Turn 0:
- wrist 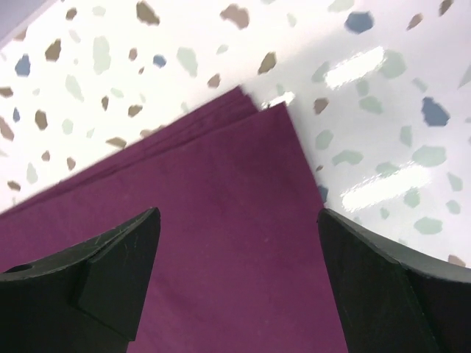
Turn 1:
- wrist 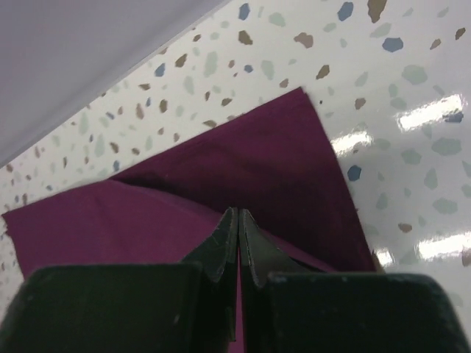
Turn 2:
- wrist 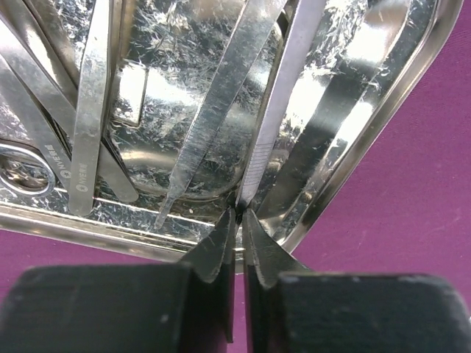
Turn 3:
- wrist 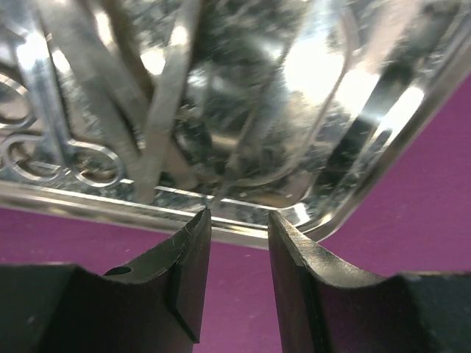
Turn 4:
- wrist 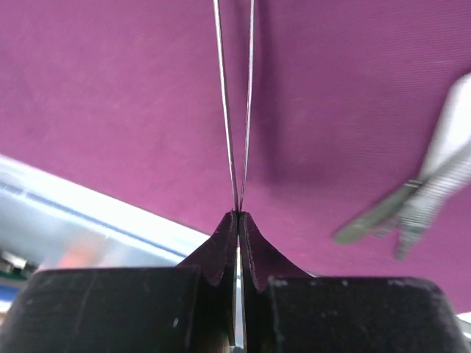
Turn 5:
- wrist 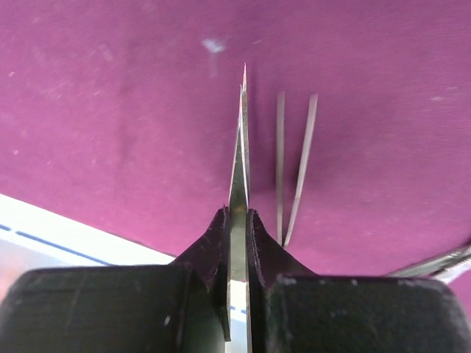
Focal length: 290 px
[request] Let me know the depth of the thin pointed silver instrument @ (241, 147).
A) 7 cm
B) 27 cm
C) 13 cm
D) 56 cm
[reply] C
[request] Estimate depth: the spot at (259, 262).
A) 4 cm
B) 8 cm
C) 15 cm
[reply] B
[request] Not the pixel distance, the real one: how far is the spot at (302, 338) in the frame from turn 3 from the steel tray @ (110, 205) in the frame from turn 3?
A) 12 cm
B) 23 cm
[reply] A
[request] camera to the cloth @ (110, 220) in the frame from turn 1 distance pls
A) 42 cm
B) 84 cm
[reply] A
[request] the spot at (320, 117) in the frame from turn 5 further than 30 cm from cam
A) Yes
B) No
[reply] B
